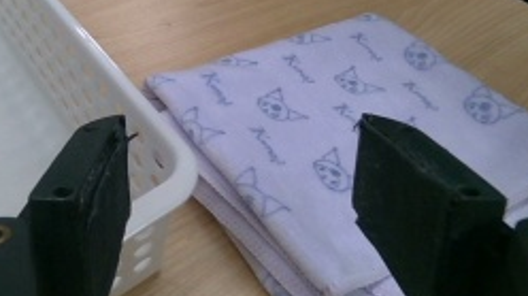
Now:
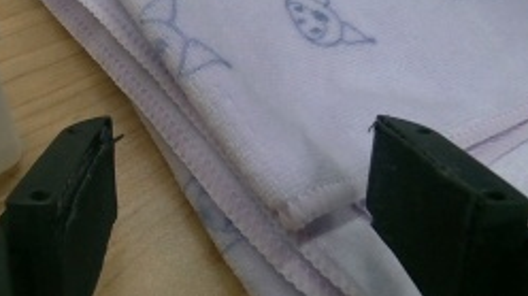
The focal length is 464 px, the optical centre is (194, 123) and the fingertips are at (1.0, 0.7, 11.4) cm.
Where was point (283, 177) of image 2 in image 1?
[325, 272]
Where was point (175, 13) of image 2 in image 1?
[256, 180]
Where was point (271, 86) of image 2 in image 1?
[312, 220]
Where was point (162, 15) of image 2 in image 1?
[249, 181]
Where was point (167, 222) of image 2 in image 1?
out of view
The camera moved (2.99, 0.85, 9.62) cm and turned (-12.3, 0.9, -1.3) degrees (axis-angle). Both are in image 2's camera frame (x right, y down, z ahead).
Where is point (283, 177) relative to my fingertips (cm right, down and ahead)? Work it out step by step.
Match in image 1: (325, 272)
Lens distortion: small, but the parallax is too slight for a reliable depth
Depth ≈ 10.0 cm
Right of the camera = (x - centre x) * depth / focal length = (283 - 194) * 10.0 / 464 = 1.9 cm
Down from the camera = (y - centre y) * depth / focal length = (177 - 123) * 10.0 / 464 = 1.2 cm
Offset = (right, down, depth) - fingertips = (1.9, 1.2, 10.0) - (1.0, 0.7, 11.4) = (0.9, 0.5, -1.4) cm
Is that point where the fingertips would close? yes
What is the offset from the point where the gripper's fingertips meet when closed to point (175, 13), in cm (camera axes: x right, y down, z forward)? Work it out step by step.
Match in image 1: (256, 180)
Lens distortion: small
Without the rotation = (256, 180) rotated by (12.3, -0.9, 1.3) degrees = (248, 81)
Disparity in x = 248 - 175 = 73 px
Pixels from centre = 248 - 194 = 54 px
Depth = (focal length * move right - pixels from centre * move ahead) / disparity = (464 * 2.99 - 54 * 9.62) / 73 = (1387.36 - 519.48) / 73 = 867.88 / 73 = 11.9 cm
Right of the camera = (x - centre x) * depth / focal length = (175 - 194) * 11.9 / 464 = -0.5 cm
Down from the camera = (y - centre y) * depth / focal length = (13 - 123) * 11.9 / 464 = -2.8 cm
Offset = (right, down, depth) - fingertips = (-0.5, -2.8, 11.9) - (1.0, 0.7, 11.4) = (-1.5, -3.5, 0.5) cm
Is that point where the fingertips would close? no
